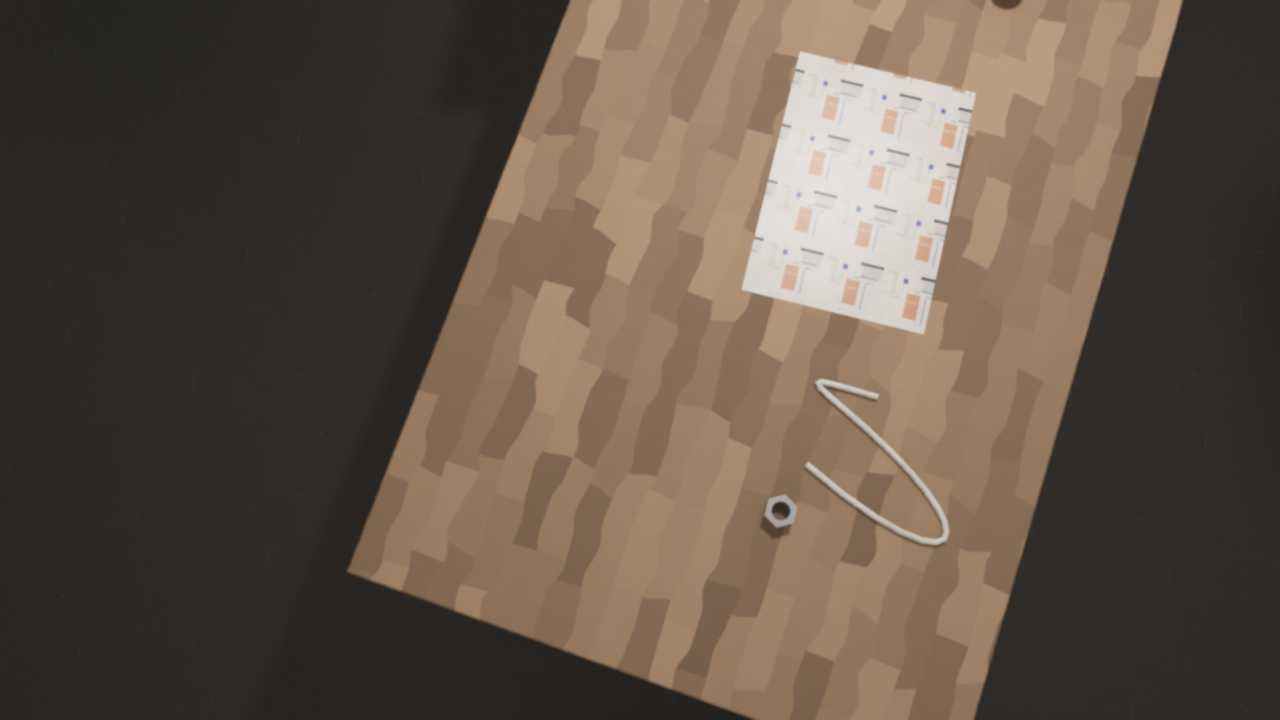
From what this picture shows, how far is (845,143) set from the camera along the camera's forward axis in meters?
1.503

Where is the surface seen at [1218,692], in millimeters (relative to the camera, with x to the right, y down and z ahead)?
(895, 515, 2011)

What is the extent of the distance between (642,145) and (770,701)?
63.8cm

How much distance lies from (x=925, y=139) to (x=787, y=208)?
0.182 metres

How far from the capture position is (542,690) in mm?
2012

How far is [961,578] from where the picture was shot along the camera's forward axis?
4.614 ft

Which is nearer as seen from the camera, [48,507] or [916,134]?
[916,134]

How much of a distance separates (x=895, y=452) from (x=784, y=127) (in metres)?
0.396

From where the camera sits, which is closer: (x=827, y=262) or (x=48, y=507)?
(x=827, y=262)

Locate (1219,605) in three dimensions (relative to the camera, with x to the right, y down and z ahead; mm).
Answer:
(908, 385, 2037)

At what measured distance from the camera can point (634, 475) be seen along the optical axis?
142.8 cm

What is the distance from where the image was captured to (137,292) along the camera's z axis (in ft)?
7.012

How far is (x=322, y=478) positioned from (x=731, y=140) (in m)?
0.949

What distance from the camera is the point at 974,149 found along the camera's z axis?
150.2 cm

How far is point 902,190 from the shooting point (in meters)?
1.492

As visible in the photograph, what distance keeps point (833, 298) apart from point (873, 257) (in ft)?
0.220

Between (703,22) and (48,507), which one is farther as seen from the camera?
(48,507)

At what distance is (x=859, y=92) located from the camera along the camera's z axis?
151.5 centimetres

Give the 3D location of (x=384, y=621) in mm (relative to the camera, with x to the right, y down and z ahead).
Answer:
(-400, 409, 2033)

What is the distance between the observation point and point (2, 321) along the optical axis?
2128mm

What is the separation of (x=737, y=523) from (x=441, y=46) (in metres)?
1.164
